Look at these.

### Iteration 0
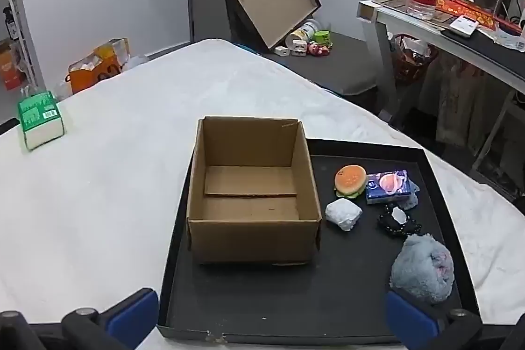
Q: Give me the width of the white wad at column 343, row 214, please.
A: approximately 1.9 in
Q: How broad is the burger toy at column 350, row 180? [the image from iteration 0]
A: approximately 2.0 in

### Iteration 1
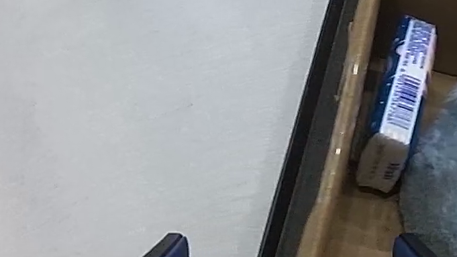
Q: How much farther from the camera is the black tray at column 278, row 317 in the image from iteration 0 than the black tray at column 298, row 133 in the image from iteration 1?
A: 6.0 in
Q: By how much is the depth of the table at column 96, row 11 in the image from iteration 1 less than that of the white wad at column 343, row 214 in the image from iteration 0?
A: 5.7 in
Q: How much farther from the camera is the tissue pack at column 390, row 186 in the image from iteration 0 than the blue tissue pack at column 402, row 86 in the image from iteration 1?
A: 11.8 in
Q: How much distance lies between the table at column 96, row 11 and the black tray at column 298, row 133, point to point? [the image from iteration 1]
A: approximately 7.4 in
